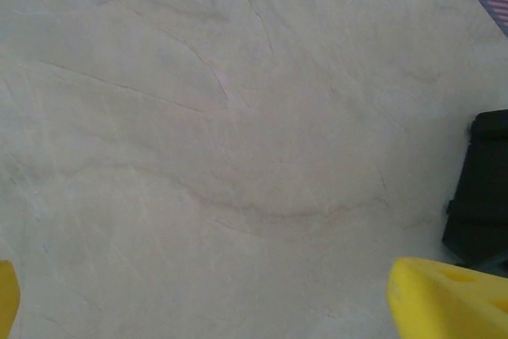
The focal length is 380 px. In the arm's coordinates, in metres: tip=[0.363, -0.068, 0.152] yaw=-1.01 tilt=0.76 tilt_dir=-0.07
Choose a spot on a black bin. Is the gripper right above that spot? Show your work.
Black bin: at (487, 182)
Spot straight below the gripper: (82, 230)
Offset right in the image ≈ 0.344 m
Offset up in the image ≈ 0.024 m
Image right, in the arm's axes = (cos(yaw), sin(yaw)) = (cos(-1.01), sin(-1.01)) = (0.532, -0.847)
Image up, in the arm's axes = (-sin(yaw), cos(yaw)) = (0.847, 0.532)
Move = offset right × image right + offset up × image up = 0.344 × (0.532, -0.847) + 0.024 × (0.847, 0.532) = (0.203, -0.279) m
Goal = tip + move = (0.363, -0.068) + (0.203, -0.279) = (0.566, -0.347) m
Distance to move = √(0.203² + (-0.279)²) = 0.345 m
Lined up (within 0.02 m)? 0.345 ≥ 0.02, so no
